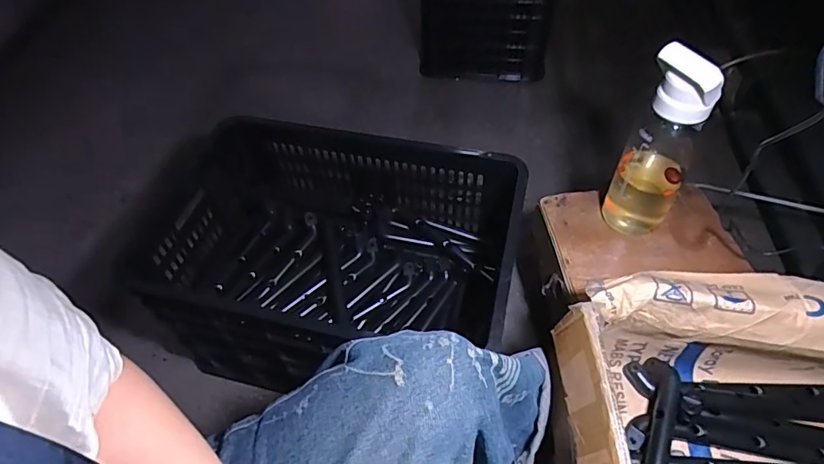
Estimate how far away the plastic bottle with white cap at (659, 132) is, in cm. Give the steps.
Edges: (695, 50), (627, 234)
Physical span ≈ 26.6 cm
Span in pixels = √((695 - 627)² + (234 - 50)²) = 196 px
Focal length ≈ 490 px
Depth = focal length × physical span / span in pixels = 490 × 26.6 / 196 = 66.5 cm
